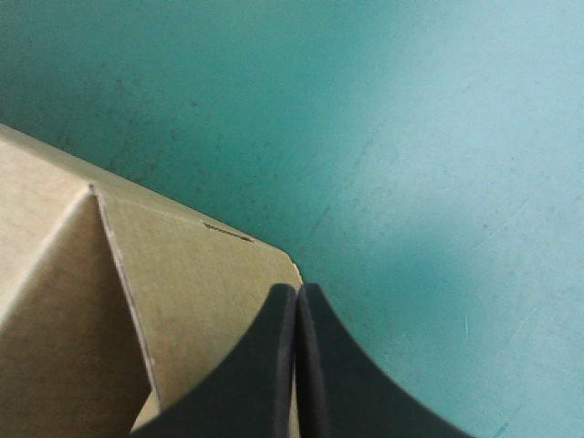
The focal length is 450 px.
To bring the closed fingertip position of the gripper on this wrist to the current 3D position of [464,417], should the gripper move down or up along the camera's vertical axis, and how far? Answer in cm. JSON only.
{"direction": "down", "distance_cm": 8.6}

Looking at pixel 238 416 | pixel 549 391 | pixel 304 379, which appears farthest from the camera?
pixel 549 391

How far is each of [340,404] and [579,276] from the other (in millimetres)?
216

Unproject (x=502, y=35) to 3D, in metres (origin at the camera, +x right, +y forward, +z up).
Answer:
(0.116, 0.249, 0.089)

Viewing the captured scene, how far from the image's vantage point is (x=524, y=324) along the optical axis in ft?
0.78

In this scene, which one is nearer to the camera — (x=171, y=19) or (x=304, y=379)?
(x=304, y=379)

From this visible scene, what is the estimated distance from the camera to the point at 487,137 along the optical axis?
0.25 m

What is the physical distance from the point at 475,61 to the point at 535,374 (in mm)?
170

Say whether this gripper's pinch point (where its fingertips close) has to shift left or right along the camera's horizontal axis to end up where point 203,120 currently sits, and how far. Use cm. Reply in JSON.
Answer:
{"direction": "left", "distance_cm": 6.0}

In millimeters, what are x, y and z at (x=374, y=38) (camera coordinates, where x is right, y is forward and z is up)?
(50, 269, 94)

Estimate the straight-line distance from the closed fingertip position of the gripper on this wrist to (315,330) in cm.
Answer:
3.0

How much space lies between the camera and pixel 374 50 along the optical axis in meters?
0.27

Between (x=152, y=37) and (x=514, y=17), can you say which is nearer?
(x=514, y=17)

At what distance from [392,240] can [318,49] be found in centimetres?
12.5

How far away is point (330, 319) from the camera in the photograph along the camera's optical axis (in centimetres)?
9.8

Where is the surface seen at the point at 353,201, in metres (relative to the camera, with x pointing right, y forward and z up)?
(0.037, 0.268, -0.002)

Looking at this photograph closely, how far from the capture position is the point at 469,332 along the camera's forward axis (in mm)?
246

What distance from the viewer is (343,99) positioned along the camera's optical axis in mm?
273

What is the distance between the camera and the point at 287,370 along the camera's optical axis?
0.269 ft

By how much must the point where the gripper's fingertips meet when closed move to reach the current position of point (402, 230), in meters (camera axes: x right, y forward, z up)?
(0.063, 0.136, 0.013)

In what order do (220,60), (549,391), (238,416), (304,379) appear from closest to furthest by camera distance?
1. (238,416)
2. (304,379)
3. (549,391)
4. (220,60)

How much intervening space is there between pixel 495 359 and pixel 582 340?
0.04m

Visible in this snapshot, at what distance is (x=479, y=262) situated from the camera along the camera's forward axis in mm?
247

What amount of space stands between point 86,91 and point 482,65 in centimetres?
26.5

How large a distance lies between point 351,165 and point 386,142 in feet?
0.08

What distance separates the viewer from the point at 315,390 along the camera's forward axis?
0.07 meters

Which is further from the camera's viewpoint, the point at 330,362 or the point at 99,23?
the point at 99,23
